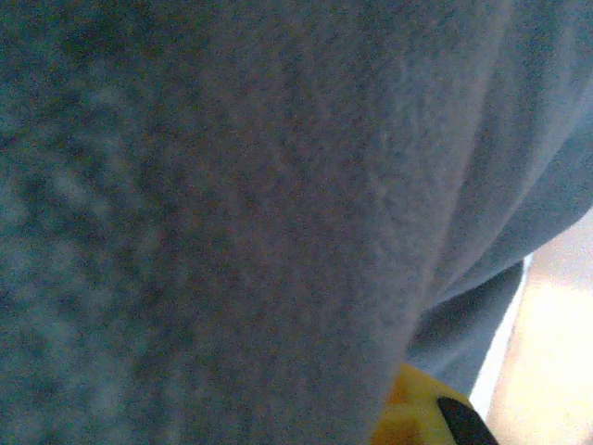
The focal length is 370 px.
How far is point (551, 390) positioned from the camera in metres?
0.386

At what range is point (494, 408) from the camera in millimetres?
472

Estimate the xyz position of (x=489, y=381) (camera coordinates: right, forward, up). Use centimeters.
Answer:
(20.8, 38.8, -16.8)

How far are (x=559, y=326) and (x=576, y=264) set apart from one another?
0.256ft

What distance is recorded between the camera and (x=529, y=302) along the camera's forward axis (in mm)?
341

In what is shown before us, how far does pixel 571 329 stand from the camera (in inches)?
12.85

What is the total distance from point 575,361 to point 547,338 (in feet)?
0.096

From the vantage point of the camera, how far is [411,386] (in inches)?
2.65

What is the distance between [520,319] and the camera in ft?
1.178

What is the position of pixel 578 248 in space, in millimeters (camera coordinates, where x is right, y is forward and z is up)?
(221, 282, -19)

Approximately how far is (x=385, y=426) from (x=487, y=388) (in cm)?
41.9

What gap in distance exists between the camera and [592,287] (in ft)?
0.958

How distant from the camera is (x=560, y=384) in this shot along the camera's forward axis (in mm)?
372

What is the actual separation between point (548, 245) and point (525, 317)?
93mm

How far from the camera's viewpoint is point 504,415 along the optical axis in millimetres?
466

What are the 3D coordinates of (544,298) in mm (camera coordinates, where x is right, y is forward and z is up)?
(225, 328, -67)

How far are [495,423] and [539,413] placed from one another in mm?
87
